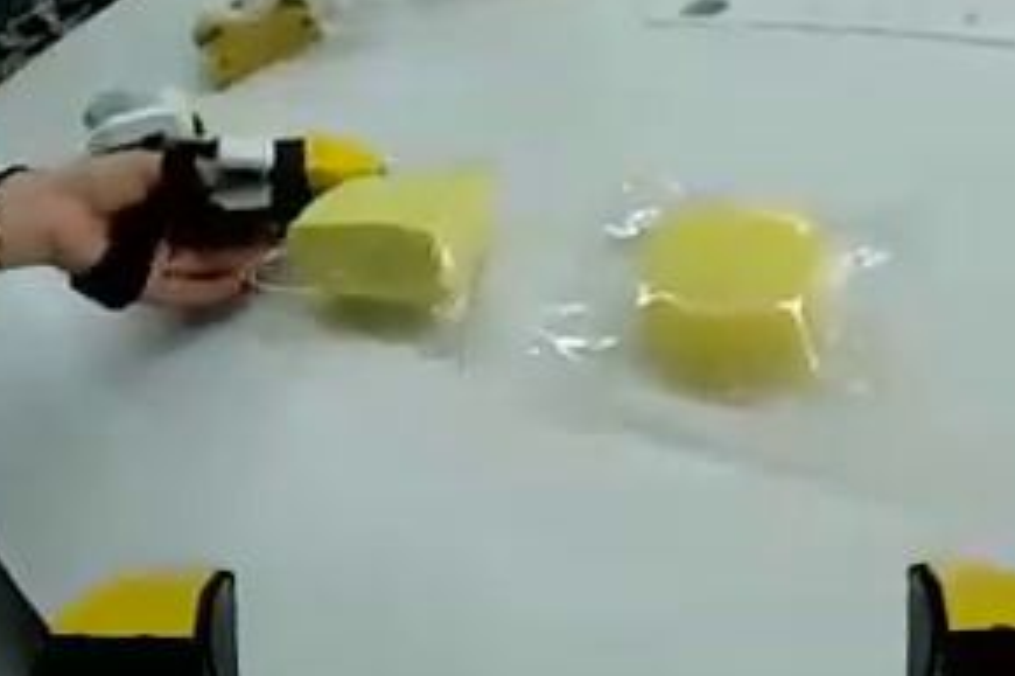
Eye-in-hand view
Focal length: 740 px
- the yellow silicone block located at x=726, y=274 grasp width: 7.2 centimetres.
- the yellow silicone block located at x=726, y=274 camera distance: 28.6 centimetres.
